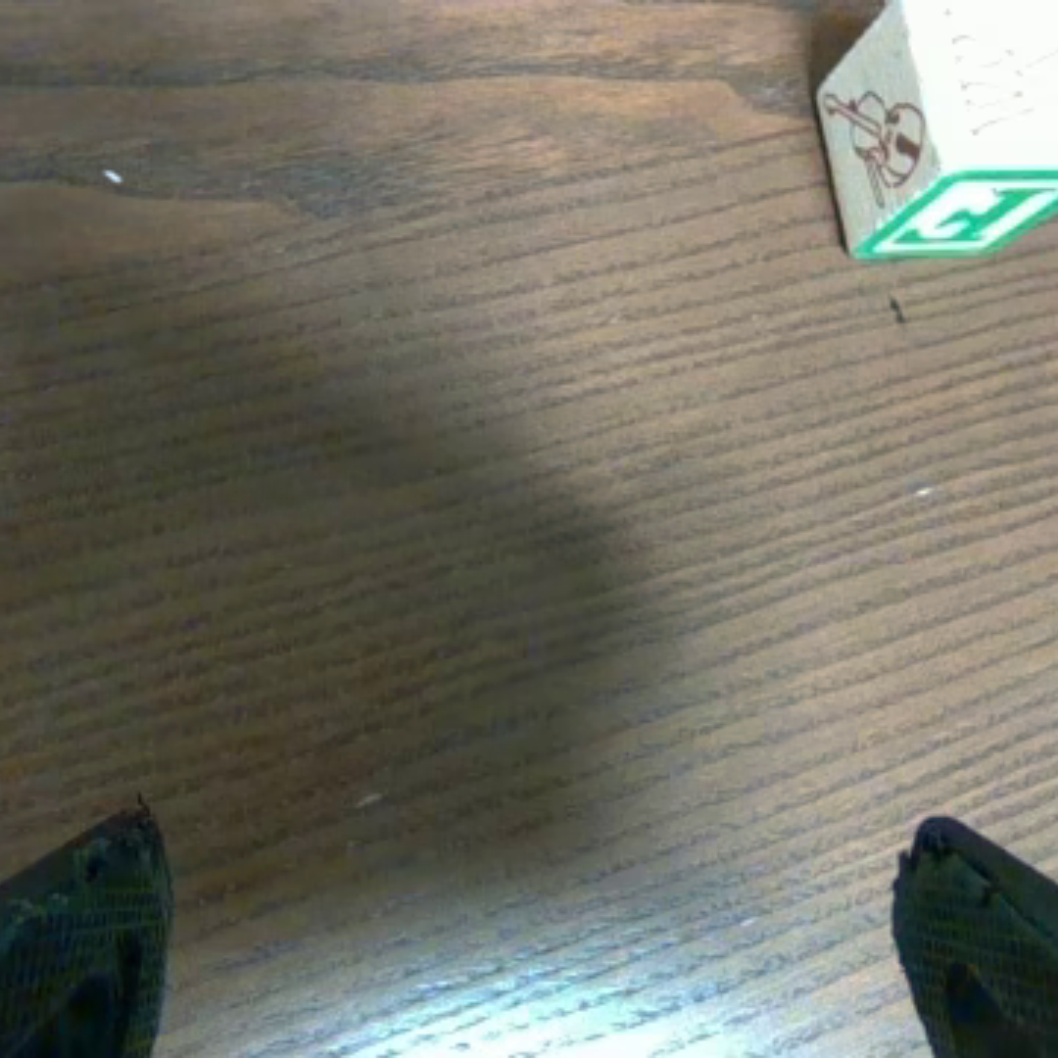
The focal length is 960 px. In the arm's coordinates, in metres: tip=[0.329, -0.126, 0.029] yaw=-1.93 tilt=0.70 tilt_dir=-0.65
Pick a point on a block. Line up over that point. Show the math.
Block: pixel (962, 116)
Going straight down, the gripper lands at: (461, 829)
Error right in the image ≈ 0.064 m
Error up in the image ≈ 0.100 m
Image right, in the arm's axes = (cos(yaw), sin(yaw)) = (cos(-1.93), sin(-1.93)) = (-0.352, -0.936)
Image up, in the arm's axes = (-sin(yaw), cos(yaw)) = (0.936, -0.352)
Move = error right * image right + error up * image up = 0.064 * (-0.352, -0.936) + 0.100 * (0.936, -0.352) = (0.071, -0.095) m
Target = tip + move = (0.329, -0.126) + (0.071, -0.095) = (0.400, -0.221) m
Distance to move = sqrt(0.071^2 + (-0.095)^2) = 0.119 m
Lined up to begin with (within 0.02 m)? 0.119 >= 0.02, so no
